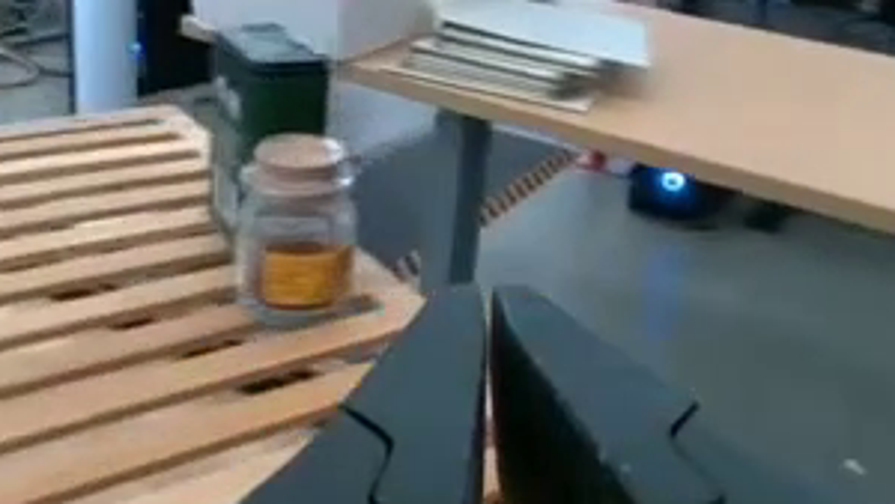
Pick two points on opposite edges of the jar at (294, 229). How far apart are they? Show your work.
Physical span ≈ 4.1 cm
Endpoints: (237, 229), (356, 229)
Span in pixels = 356 - 237 = 119 px
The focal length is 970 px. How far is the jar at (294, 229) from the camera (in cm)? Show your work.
Depth = focal length × physical span / span in pixels = 970 × 4.1 / 119 = 33.4 cm
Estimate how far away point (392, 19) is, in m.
1.355
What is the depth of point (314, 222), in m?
0.327
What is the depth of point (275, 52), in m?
0.365
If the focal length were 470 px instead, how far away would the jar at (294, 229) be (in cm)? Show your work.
Depth = focal length × physical span / span in pixels = 470 × 4.1 / 119 = 16.2 cm
